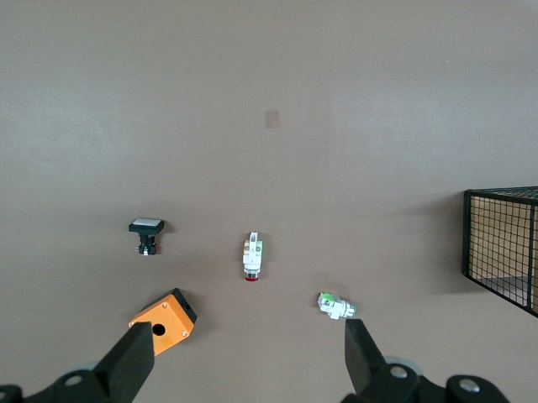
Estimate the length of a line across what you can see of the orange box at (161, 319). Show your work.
Physical span ≈ 7.9 cm
Opposite edges: (151, 303), (177, 342)
Apparent span = sqrt((177 - 151)^2 + (342 - 303)^2) = 47 px
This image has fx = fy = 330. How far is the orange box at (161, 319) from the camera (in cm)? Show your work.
Distance = focal length * physical span / apparent span = 330 * 7.9 / 47 = 55.5 cm
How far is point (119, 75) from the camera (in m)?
0.545
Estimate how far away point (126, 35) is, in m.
0.536
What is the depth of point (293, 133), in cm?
56.0
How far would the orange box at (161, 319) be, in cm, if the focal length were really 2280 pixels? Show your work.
Distance = focal length * physical span / apparent span = 2280 * 7.9 / 47 = 383.2 cm
